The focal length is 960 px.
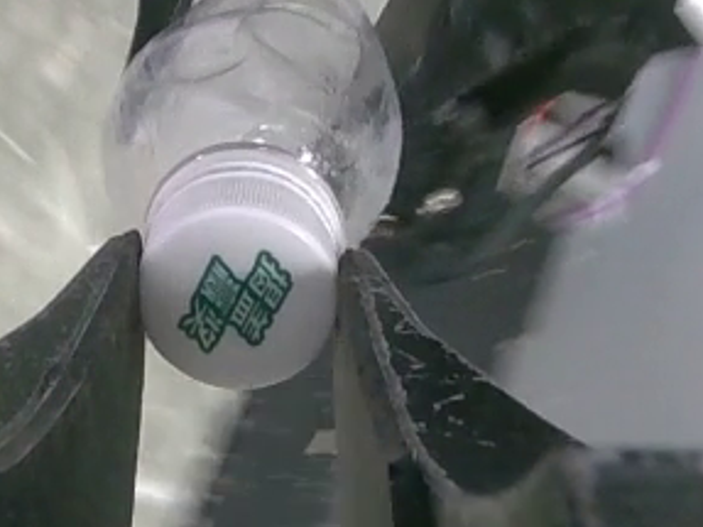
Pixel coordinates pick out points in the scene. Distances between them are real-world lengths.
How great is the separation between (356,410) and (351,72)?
105mm

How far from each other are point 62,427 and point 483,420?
0.116ft

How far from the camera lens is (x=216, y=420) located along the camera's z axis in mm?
83

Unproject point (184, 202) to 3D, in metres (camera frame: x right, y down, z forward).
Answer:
(-0.024, -0.009, 0.139)

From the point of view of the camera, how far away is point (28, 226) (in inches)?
14.68

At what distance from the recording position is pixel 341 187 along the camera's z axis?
167mm

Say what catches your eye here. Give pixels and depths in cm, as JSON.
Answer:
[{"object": "white cap", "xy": [236, 290], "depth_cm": 12.0}]

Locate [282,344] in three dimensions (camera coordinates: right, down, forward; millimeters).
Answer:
(-7, 8, 102)

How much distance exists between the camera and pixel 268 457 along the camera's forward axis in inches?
1.35

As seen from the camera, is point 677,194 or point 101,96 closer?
point 101,96

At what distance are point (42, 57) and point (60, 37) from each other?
1.2 cm

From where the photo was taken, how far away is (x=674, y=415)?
522mm

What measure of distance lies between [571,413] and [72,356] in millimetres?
419

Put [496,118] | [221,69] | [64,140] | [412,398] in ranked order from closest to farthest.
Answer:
[412,398] → [221,69] → [64,140] → [496,118]

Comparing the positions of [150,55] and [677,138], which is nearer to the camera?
[150,55]

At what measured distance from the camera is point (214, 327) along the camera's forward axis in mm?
107

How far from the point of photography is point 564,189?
51.3 centimetres

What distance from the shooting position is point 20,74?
0.381 meters
